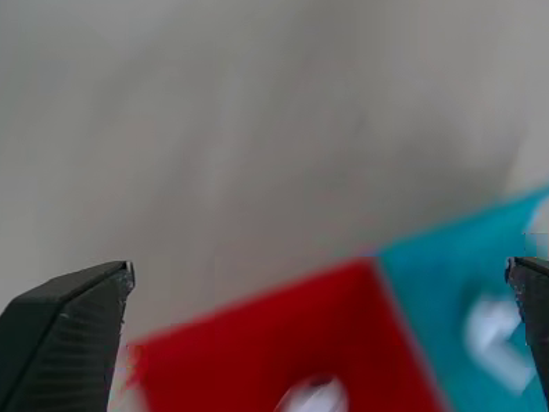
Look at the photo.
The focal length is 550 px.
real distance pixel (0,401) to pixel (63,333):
14 millimetres.
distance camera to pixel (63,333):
73 millimetres.
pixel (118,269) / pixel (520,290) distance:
75 millimetres.
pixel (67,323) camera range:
74 millimetres.
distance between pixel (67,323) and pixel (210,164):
149 millimetres.
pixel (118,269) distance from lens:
102 millimetres.
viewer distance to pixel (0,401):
59 millimetres.
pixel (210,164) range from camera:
219 millimetres.
